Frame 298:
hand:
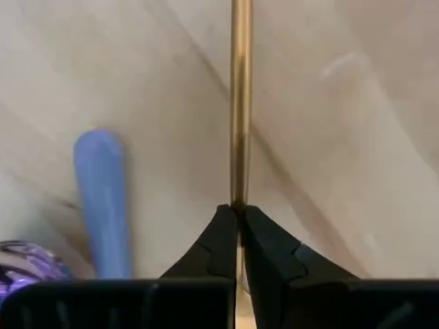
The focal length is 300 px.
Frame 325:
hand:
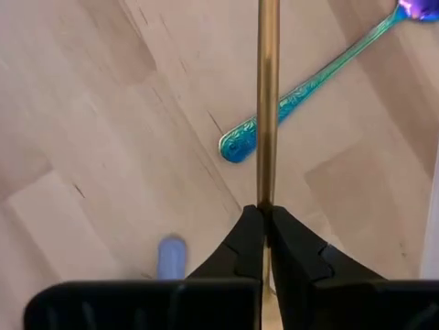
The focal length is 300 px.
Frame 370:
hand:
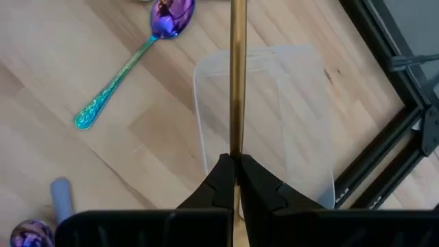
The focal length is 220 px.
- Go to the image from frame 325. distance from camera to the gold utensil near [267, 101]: 9.2 cm
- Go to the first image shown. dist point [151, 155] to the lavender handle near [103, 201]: 2.6 cm
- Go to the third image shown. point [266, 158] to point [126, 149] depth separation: 4.3 cm
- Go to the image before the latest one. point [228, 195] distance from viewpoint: 19.8 cm
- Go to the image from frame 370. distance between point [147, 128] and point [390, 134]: 36.9 cm
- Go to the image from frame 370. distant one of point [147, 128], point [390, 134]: Point [390, 134]
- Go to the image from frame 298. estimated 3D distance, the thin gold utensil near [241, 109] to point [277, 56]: 2.3 cm
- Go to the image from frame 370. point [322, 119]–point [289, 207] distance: 31.2 cm
